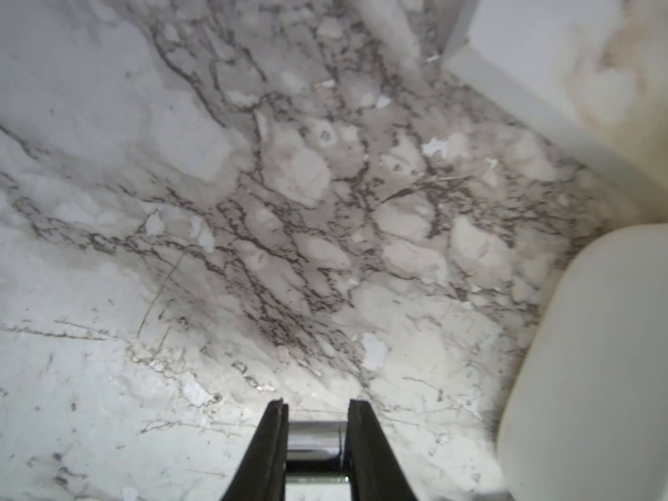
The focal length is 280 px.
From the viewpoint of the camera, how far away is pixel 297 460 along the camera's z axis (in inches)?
3.31

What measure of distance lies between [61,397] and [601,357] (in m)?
0.209

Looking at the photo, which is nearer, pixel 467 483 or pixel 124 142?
pixel 124 142

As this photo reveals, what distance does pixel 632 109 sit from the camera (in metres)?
0.129

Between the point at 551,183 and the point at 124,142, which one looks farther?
the point at 551,183

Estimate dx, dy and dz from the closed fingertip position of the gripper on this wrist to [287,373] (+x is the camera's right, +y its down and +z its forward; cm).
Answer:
(-1.4, -0.1, 2.9)

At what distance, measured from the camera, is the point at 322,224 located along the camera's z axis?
0.120m

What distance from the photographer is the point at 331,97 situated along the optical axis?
115 millimetres

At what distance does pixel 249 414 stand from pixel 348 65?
0.475ft

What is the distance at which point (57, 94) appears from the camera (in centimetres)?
9.4

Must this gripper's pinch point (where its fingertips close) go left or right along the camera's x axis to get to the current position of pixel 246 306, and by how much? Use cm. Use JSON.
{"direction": "left", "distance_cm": 3.1}

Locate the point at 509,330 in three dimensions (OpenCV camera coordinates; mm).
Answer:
(87, 38, 147)

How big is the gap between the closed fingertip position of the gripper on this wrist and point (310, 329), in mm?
35

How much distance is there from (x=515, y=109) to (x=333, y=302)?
112 mm

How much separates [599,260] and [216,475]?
0.623 ft

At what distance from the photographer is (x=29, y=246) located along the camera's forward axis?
9.6cm

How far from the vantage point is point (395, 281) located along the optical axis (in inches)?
5.12

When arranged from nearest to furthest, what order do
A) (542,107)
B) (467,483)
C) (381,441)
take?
(381,441), (542,107), (467,483)

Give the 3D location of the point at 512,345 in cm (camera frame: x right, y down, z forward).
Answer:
(9.0, 4.5, 14.8)

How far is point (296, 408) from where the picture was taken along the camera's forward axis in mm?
125

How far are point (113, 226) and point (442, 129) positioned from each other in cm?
14.0

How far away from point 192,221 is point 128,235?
2.4cm

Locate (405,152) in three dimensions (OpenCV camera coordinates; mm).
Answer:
(30, -40, 125)

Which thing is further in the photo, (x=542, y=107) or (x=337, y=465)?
(x=542, y=107)

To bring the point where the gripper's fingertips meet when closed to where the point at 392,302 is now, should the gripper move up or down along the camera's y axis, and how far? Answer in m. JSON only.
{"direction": "up", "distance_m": 0.029}

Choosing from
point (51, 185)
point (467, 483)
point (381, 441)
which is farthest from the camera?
point (467, 483)

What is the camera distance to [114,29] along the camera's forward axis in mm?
96
